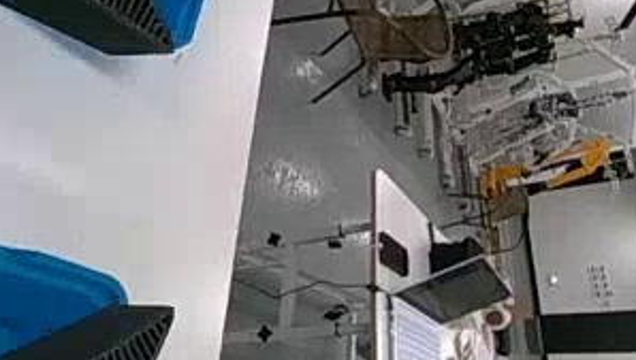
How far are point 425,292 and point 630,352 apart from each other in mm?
6968

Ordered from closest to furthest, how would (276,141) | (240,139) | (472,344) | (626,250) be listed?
(240,139)
(472,344)
(276,141)
(626,250)

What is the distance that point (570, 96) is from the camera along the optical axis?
403.0cm

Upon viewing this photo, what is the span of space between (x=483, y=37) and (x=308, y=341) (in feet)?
7.233

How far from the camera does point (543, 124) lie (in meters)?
4.394

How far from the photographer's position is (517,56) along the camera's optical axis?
3.100 meters

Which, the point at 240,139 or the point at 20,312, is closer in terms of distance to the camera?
the point at 20,312

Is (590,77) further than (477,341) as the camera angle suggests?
Yes

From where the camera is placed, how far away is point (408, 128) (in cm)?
358.5

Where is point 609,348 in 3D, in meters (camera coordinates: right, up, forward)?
(4.164, -2.415, 6.403)

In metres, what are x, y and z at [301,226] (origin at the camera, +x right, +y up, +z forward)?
(-0.073, -0.219, 2.180)

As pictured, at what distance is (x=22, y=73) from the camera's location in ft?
1.215

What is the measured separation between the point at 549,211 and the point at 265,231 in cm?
649.0

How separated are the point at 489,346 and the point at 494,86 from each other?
379.5cm

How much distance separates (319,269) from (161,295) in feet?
6.060

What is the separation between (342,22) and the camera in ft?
10.010

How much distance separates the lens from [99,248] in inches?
15.83

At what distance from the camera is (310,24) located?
2633mm

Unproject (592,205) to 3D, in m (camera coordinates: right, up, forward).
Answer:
(4.186, -0.391, 6.855)

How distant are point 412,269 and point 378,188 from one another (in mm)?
261

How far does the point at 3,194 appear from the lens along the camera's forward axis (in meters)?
0.343

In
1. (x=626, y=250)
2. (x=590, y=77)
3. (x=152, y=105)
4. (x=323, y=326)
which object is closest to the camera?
(x=152, y=105)

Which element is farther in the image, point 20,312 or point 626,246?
point 626,246
